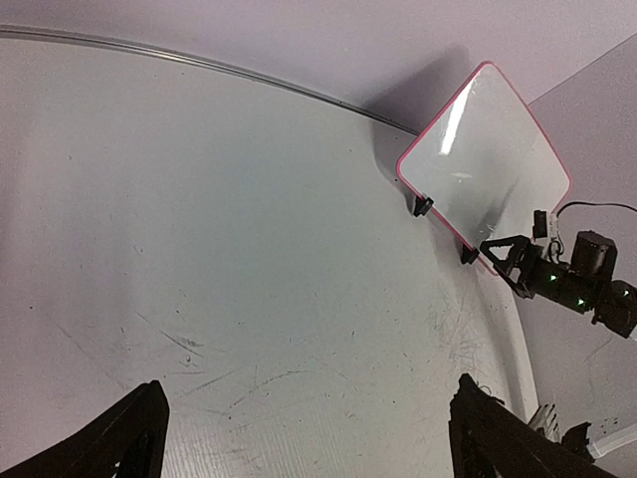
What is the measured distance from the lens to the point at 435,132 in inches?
20.37

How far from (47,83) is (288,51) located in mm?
351

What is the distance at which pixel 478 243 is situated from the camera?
0.604m

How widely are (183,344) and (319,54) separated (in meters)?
0.464

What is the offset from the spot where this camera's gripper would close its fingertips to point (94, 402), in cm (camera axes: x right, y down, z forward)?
(-17.1, 8.3, 11.4)

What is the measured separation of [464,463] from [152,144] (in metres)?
0.369

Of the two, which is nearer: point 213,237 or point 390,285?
point 213,237

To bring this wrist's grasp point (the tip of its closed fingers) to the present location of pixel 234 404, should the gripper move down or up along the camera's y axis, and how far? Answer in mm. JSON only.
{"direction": "down", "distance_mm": 104}

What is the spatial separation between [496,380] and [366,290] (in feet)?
1.233

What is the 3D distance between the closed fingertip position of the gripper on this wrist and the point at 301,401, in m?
0.251

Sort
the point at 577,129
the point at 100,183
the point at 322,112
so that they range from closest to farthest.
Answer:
the point at 100,183 → the point at 322,112 → the point at 577,129

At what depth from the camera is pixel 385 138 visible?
2.037ft

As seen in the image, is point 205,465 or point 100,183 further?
point 100,183

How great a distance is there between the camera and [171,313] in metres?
0.277

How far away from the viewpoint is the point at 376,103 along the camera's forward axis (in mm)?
638

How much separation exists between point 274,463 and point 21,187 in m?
0.348

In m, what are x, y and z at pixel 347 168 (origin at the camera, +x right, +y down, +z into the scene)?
(0.058, -0.098, 0.511)

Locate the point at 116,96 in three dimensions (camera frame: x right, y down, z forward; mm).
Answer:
(-220, -156, 323)

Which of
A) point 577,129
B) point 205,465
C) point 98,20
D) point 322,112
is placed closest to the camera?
point 205,465

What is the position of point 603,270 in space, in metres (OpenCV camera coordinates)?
(0.425, 0.054, 0.360)

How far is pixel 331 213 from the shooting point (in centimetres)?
44.9

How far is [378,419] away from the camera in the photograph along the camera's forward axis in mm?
359

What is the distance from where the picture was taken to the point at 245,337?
0.310 m

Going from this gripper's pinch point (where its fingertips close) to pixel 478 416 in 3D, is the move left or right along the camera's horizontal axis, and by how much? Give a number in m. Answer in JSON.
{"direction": "right", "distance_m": 0.046}

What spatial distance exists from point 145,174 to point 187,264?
10.2cm

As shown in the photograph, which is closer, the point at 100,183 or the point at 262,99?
the point at 100,183

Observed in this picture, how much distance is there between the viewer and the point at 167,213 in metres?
0.312
